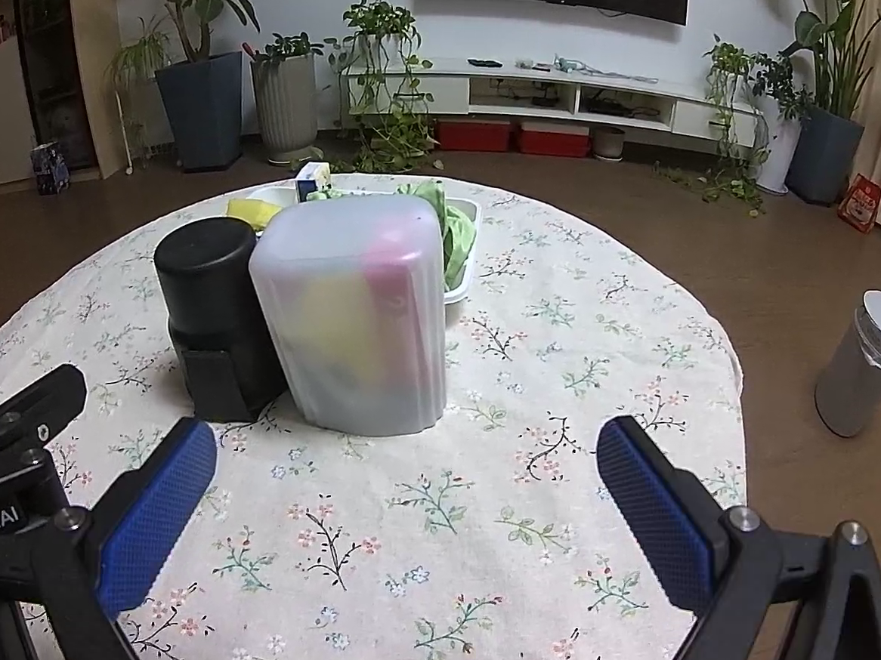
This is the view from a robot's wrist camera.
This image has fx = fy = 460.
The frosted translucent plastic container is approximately 98 millimeters in width.
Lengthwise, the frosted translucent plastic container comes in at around 148 millimeters.
